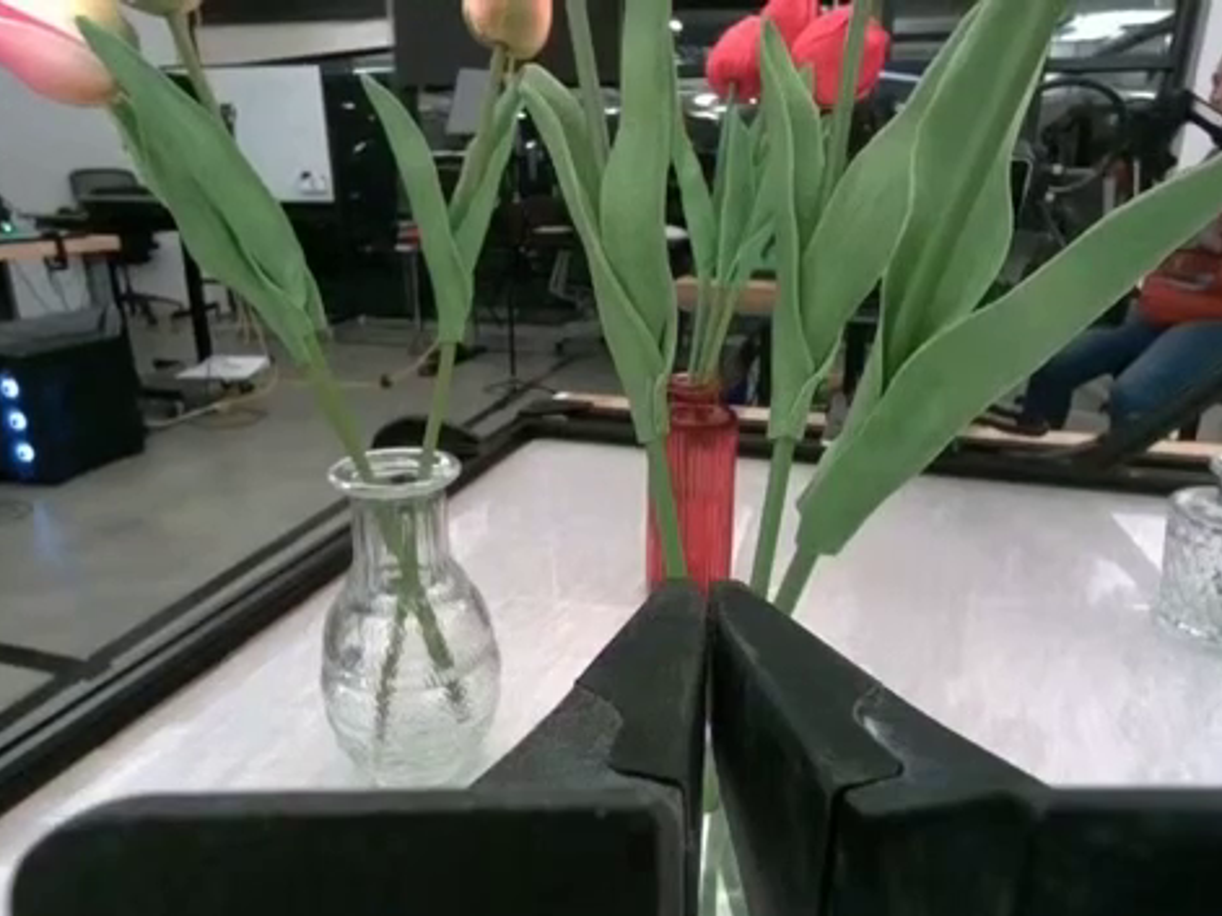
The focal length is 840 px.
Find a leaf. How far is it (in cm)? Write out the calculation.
Location: (416, 164)
Endpoints: (391, 92), (463, 331)
Span in pixels = sqrt((463 - 391)^2 + (331 - 92)^2) = 250 px
Physical span ≈ 9.1 cm
Distance from the camera = focal length * physical span / span in pixels = 840 * 9.1 / 250 = 30.6 cm
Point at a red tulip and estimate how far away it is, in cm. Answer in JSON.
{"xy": [818, 48], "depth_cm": 40.7}
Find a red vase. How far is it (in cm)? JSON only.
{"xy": [704, 432], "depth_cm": 47.6}
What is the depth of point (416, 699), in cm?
33.8
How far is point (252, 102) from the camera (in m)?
5.373
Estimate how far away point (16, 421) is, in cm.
297.5
